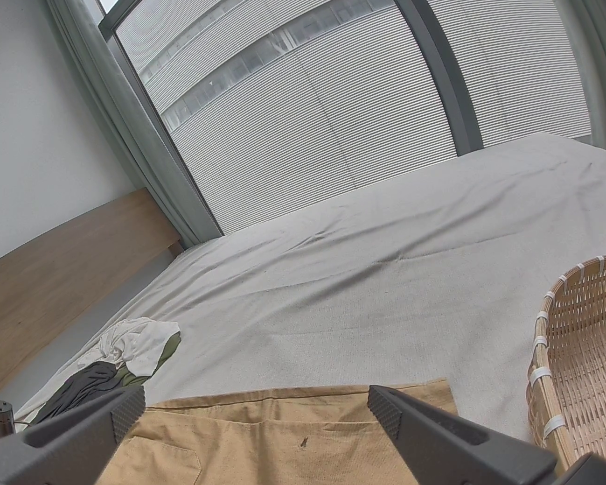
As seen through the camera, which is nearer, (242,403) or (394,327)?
(242,403)

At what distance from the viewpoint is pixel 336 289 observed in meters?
0.433

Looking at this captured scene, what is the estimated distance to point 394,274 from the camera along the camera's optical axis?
1.331ft

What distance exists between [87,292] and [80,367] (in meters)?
0.511

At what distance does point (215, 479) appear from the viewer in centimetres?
15.8

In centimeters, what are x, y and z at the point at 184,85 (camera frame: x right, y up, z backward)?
(-61.3, 89.3, -110.9)

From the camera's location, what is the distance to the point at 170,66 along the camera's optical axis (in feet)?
3.516

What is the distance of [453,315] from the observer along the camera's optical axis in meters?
0.280

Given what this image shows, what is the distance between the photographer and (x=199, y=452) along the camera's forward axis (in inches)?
7.51

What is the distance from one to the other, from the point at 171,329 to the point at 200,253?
682 millimetres

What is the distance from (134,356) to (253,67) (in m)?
1.284

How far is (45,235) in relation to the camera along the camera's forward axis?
25.77 inches

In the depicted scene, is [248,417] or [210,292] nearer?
[248,417]

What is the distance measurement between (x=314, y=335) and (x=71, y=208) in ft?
4.221

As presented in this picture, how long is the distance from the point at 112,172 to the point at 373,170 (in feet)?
4.715

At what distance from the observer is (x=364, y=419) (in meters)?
0.195

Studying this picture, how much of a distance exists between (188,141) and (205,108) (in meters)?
0.218

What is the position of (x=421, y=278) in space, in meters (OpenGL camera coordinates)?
(0.189, -0.053, -0.369)

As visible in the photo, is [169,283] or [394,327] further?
[169,283]

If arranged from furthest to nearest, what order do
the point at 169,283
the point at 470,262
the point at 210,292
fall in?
the point at 169,283 → the point at 210,292 → the point at 470,262

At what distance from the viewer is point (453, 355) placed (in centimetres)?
23.1

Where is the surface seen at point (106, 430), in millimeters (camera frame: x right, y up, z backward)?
(-58, -57, -44)

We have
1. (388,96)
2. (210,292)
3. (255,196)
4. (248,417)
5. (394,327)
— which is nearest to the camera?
(248,417)
